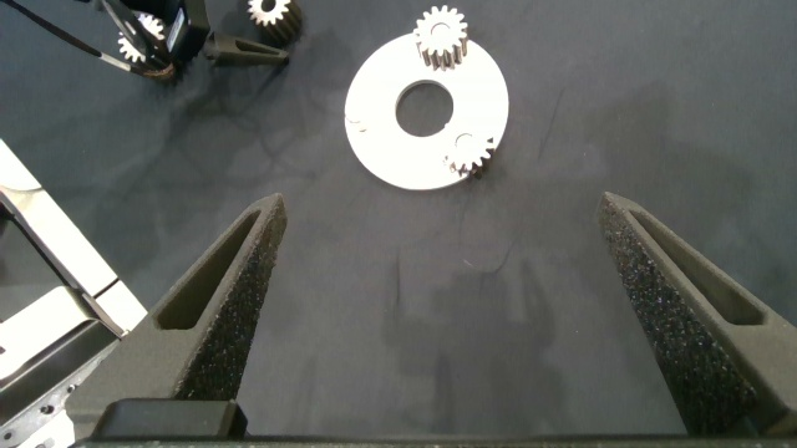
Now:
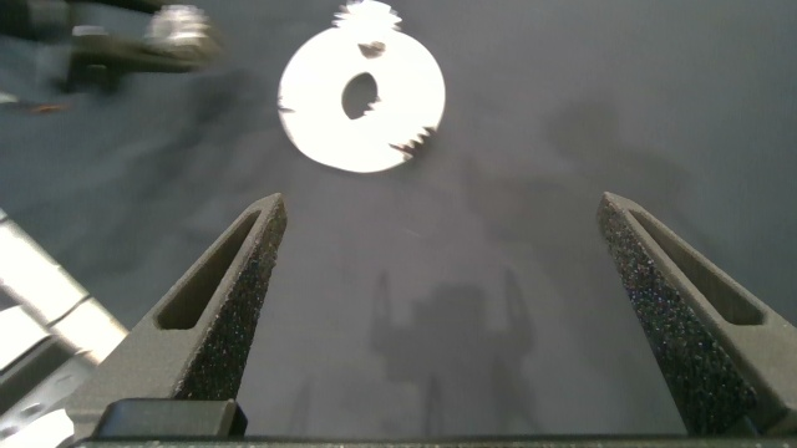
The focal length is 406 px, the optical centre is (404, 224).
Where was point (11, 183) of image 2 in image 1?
[62, 167]
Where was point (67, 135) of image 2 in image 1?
[117, 122]
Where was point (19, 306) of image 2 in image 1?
[64, 286]
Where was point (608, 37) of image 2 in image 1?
[704, 60]
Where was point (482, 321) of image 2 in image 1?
[529, 362]
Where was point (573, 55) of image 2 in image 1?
[660, 78]
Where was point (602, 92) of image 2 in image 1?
[689, 123]
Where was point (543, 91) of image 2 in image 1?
[621, 116]
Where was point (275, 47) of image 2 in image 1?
[331, 45]
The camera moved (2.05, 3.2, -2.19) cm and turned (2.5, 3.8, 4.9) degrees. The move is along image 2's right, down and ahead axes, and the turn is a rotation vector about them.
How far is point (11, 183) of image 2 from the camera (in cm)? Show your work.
Same point in image 1: (62, 167)
Lens distortion: small
With the camera's turn undone = (62, 167) rotated by (-2.5, -3.8, -4.9) degrees = (11, 214)
Parallax in y = 214 − 183 = 31 px
Pixels from centre = 214 − 224 = -10 px
Depth = (focal length × move down − pixels from centre × move ahead) / parallax = (406 × 3.2 − (-10) × (-2.19)) / 31 = (1299.2 − 21.9) / 31 = 1277.3 / 31 = 41.2 cm
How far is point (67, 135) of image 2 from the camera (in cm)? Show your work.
Same point in image 1: (117, 122)
Lens distortion: small
With the camera's turn undone = (117, 122) rotated by (-2.5, -3.8, -4.9) degrees = (70, 163)
Parallax in y = 163 − 135 = 28 px
Pixels from centre = 163 − 224 = -61 px
Depth = (focal length × move down − pixels from centre × move ahead) / parallax = (406 × 3.2 − (-61) × (-2.19)) / 28 = (1299.2 − 133.59) / 28 = 1165.61 / 28 = 41.6 cm
